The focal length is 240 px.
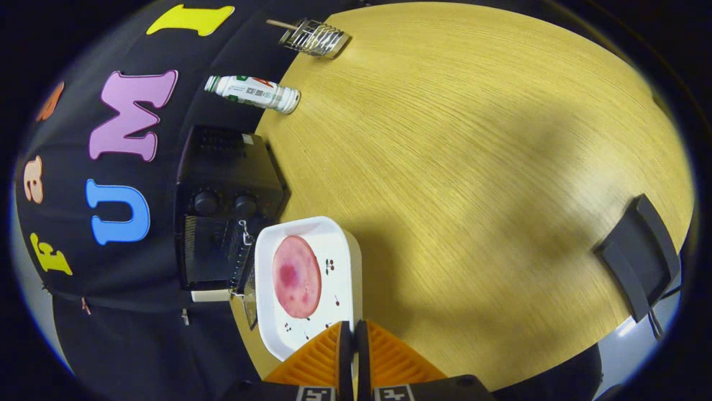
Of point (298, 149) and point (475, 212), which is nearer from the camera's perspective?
point (475, 212)

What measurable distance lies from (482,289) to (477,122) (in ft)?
0.54

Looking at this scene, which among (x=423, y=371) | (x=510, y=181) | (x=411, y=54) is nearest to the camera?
(x=423, y=371)

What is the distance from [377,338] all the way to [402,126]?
0.759ft

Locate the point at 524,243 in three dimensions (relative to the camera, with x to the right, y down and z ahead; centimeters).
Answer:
(12.7, 3.2, 14.1)

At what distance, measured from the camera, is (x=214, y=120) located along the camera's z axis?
65.0 cm

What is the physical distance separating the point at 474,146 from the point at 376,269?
176 millimetres

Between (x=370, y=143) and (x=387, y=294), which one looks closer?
(x=387, y=294)

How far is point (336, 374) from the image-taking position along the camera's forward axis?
0.243 feet

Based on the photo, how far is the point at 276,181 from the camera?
0.39 metres

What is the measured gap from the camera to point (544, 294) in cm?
11.9

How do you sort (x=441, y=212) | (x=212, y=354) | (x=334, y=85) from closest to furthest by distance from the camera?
(x=441, y=212)
(x=334, y=85)
(x=212, y=354)

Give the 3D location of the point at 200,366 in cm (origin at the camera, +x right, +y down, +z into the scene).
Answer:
(-69.2, 78.6, 58.9)

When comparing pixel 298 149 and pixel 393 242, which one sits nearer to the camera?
pixel 393 242

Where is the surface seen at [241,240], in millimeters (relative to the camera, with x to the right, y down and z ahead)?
(-226, 85, 418)

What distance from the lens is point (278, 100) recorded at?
0.42 m

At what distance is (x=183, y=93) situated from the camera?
52.7 cm

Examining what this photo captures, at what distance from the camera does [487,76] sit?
0.569ft

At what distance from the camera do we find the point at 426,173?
0.22 meters

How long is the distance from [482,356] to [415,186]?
0.645 feet

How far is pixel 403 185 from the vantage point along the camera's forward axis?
0.775 feet

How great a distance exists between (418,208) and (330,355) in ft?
0.55

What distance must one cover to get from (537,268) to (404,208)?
14.1cm
